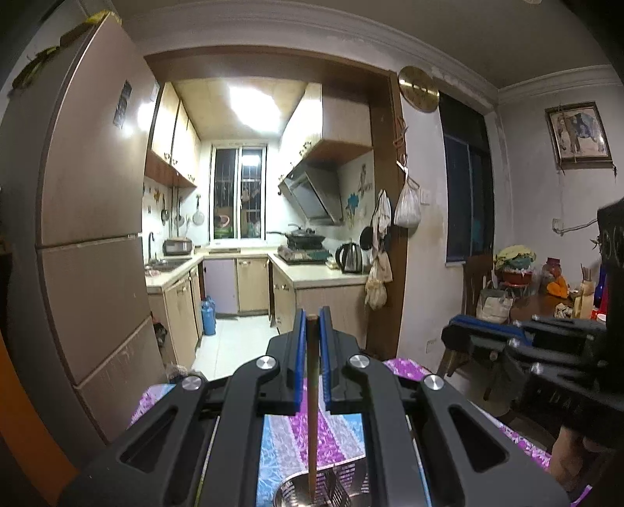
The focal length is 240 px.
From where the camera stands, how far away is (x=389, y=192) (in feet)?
4.29

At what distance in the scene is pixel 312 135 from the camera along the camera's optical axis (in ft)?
4.98

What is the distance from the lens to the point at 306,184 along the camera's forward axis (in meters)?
2.13

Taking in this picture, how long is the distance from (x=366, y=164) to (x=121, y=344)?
1.74 metres

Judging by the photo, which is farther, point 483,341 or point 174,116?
point 174,116

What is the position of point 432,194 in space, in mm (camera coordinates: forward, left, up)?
(1291, -727, 388)

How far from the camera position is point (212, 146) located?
286.0 centimetres

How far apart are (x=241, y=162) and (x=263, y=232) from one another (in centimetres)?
104.4

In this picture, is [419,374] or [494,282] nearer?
[419,374]

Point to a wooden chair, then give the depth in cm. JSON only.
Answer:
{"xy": [476, 281], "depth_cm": 147.3}

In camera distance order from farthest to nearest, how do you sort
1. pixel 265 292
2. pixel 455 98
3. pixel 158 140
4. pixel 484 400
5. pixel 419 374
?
pixel 265 292, pixel 455 98, pixel 158 140, pixel 484 400, pixel 419 374

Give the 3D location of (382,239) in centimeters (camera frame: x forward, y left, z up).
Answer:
(132.9, -39.9, 10.7)

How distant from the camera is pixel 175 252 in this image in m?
2.48

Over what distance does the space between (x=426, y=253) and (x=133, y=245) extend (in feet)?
4.87

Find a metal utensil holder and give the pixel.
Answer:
[332, 490]

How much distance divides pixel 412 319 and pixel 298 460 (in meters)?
1.22

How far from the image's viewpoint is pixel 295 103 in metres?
1.98

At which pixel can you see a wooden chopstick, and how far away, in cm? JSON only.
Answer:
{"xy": [312, 410], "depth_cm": 12.7}

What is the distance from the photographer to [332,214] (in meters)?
2.01

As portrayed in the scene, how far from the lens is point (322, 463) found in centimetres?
30.0
